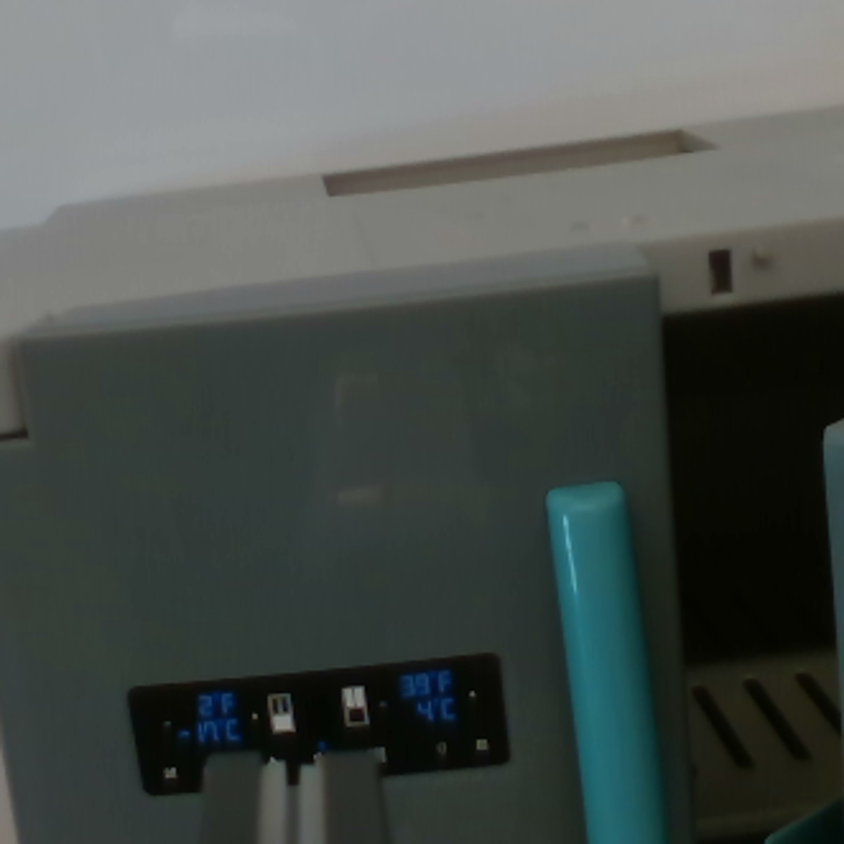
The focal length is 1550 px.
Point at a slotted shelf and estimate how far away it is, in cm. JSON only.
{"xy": [761, 720], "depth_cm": 48.9}
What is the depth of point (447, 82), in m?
0.600
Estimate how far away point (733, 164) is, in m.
0.487
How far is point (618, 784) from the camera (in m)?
0.367
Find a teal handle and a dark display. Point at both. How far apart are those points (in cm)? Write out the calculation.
Teal handle: pixel (615, 707), depth ≈ 36.4 cm
Dark display: pixel (320, 720), depth ≈ 37.8 cm
Gap in the image plane ≈ 6.9 cm
Depth gap = 37.8 - 36.4 = 1.4 cm
Total distance = √(gap in the image plane² + depth gap²) = √(6.9² + 1.4²) = 7.0 cm
